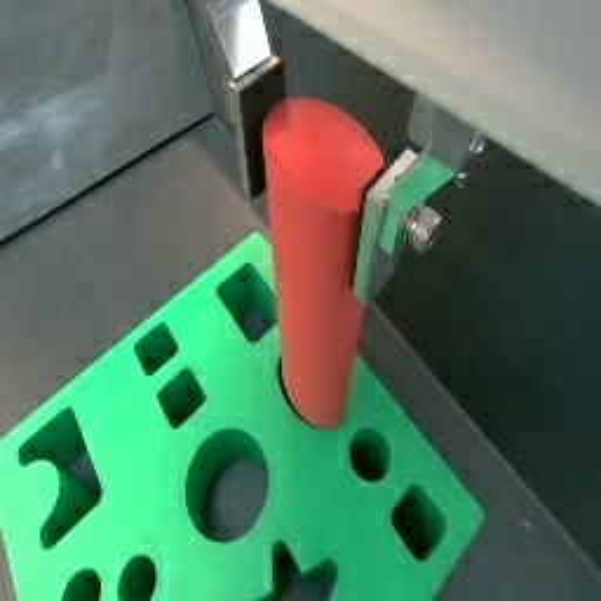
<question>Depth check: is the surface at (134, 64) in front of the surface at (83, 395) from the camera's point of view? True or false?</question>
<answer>False</answer>
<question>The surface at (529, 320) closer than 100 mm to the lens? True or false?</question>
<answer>False</answer>
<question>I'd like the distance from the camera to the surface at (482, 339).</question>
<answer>Around 264 mm</answer>
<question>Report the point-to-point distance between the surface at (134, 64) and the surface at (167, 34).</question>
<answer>Around 51 mm</answer>
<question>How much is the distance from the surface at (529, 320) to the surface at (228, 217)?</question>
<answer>Around 284 mm</answer>
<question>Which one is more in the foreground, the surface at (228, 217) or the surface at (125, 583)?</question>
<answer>The surface at (125, 583)</answer>
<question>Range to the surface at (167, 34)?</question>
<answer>Around 448 mm</answer>
